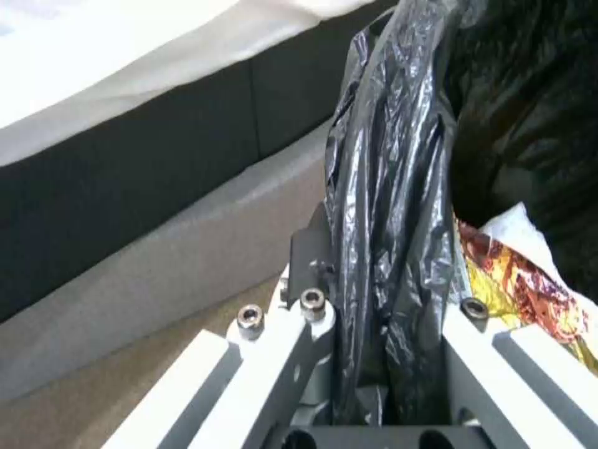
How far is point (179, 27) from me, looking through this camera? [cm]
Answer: about 25.0 cm
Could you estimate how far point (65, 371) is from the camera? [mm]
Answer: about 391 mm
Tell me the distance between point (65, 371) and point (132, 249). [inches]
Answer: about 6.5 in
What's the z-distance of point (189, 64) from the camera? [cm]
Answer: about 30.5 cm
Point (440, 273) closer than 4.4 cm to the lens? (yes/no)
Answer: no
